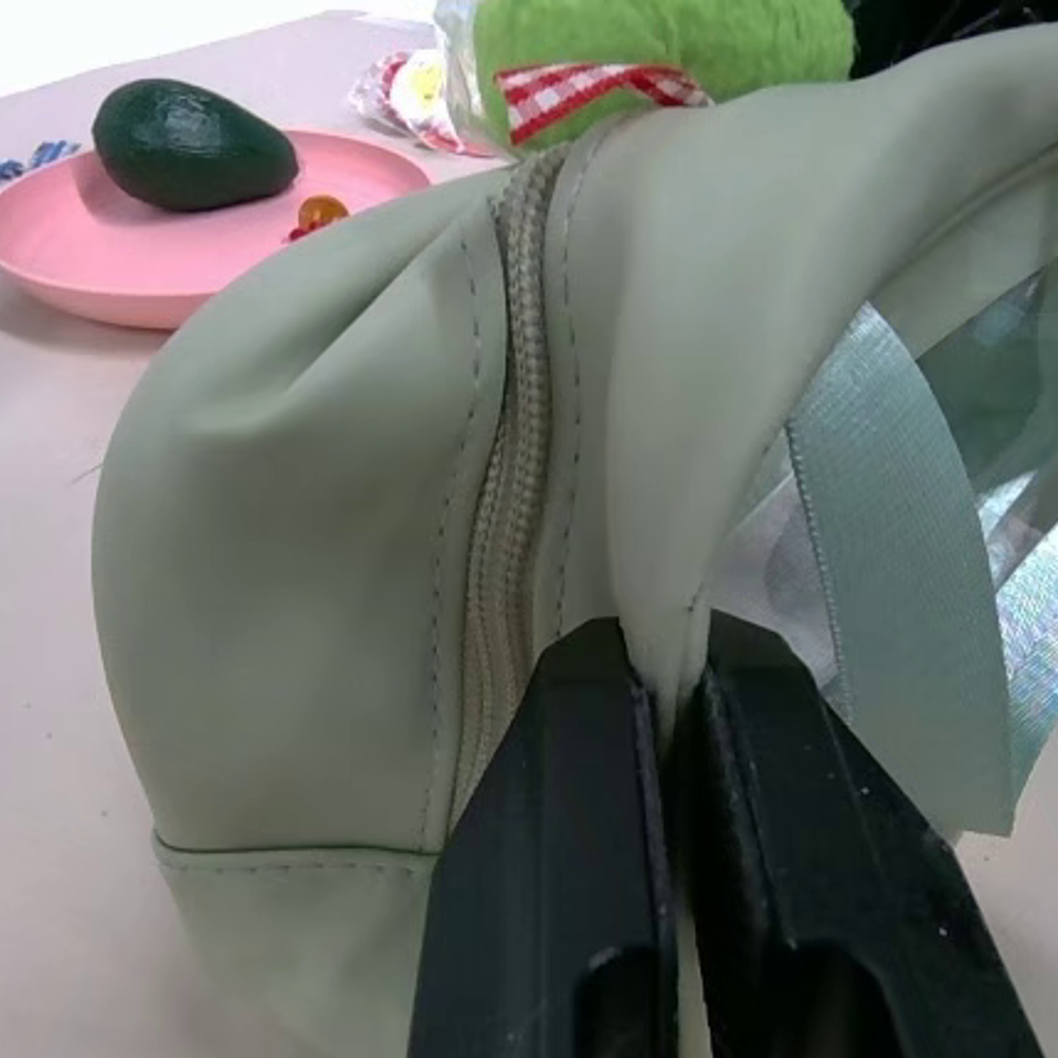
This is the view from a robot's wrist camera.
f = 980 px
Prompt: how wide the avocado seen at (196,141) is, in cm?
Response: My estimate is 5.5 cm.

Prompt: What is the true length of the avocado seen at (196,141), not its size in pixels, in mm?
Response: About 84 mm, I think.

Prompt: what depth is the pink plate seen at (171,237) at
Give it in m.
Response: 0.439 m from the camera.

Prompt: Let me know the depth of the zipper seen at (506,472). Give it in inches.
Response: Depth: 4.1 in.

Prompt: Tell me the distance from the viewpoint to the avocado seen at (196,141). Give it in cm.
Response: Roughly 41.3 cm.

